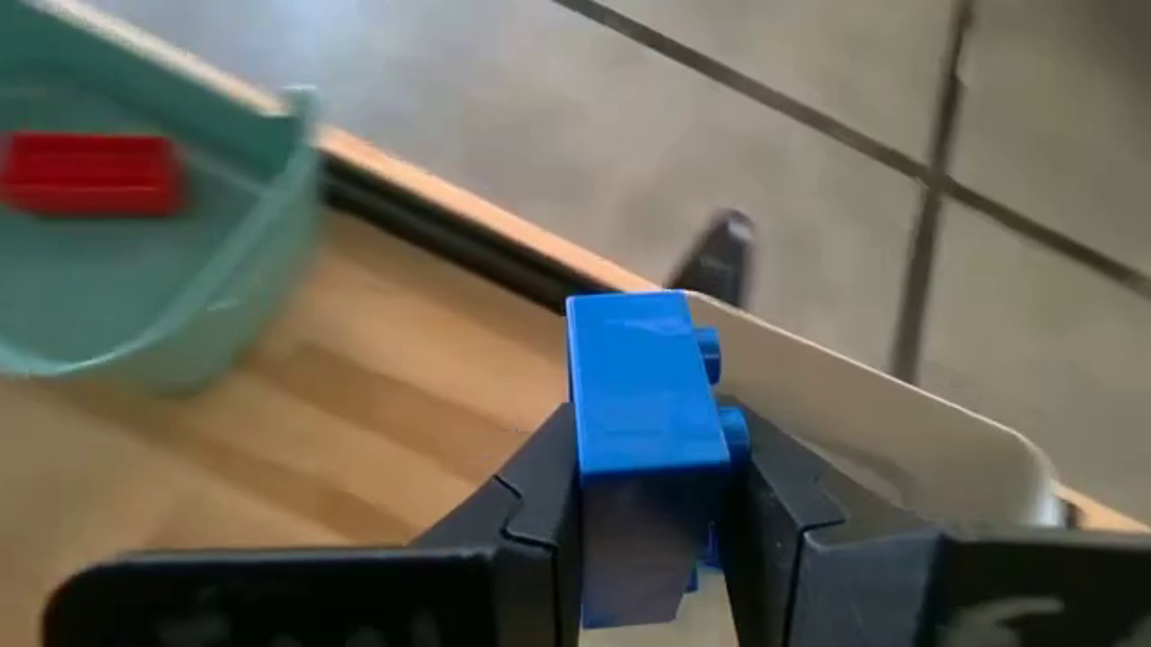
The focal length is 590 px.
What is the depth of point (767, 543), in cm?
6.7
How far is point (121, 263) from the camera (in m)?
0.277
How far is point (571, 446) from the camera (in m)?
0.084
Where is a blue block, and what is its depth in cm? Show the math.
Location: (650, 428)
Opposite edges: (579, 462), (727, 453)
Apparent span = sqrt((727 - 579)**2 + (462 - 453)**2) = 148 px
Physical span ~ 2.0 cm
Depth = focal length * physical span / apparent span = 590 * 2.0 / 148 = 8.0 cm
